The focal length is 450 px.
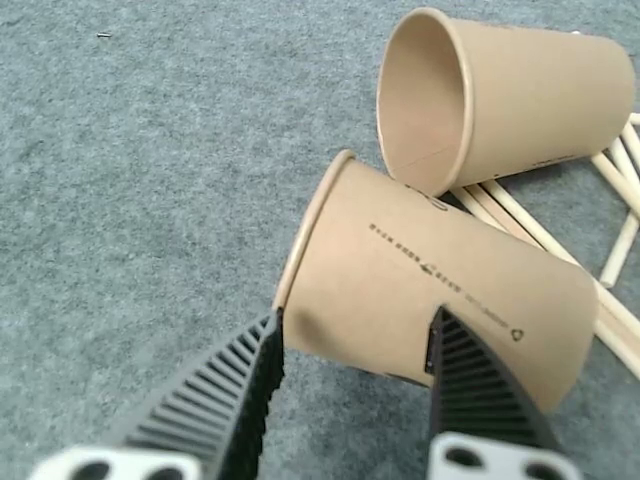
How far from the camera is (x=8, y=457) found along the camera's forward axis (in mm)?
160

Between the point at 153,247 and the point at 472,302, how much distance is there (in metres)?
0.140

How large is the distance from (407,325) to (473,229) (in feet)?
0.114

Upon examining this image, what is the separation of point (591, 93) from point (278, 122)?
141 mm

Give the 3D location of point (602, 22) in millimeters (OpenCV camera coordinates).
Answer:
(168, -131, 267)

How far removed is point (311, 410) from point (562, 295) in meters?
0.092

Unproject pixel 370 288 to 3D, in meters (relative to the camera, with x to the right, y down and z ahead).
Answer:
(0.014, 0.013, 0.124)

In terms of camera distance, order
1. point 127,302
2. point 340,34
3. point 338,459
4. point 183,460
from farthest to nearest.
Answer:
point 340,34
point 127,302
point 338,459
point 183,460

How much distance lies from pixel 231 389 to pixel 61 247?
0.150 metres

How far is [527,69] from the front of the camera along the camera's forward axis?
159 millimetres

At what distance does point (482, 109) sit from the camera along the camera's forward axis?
15.2 cm

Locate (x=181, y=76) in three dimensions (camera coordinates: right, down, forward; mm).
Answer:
(-78, -94, 258)

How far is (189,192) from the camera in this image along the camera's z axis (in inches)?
8.50

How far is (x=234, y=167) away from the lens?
0.222 m

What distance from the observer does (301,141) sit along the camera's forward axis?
0.752 ft

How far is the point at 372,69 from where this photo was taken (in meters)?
0.254

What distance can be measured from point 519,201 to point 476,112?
0.231 feet

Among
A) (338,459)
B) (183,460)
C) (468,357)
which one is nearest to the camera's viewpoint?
(183,460)

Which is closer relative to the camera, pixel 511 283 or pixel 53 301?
pixel 511 283

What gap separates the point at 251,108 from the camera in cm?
24.3

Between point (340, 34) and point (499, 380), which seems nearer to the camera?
point (499, 380)

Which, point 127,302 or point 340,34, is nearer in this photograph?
point 127,302

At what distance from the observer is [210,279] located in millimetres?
192
